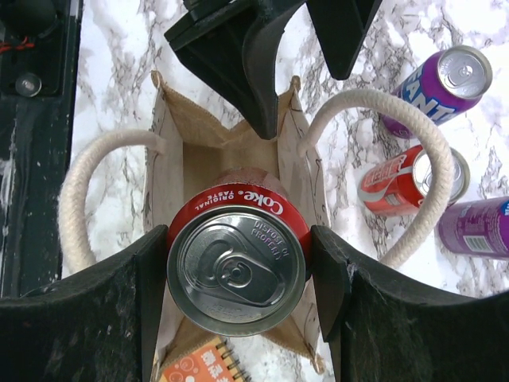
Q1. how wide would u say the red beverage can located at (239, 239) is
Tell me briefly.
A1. Close to 0.060 m.

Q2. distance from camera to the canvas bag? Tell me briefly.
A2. Maybe 0.382 m.

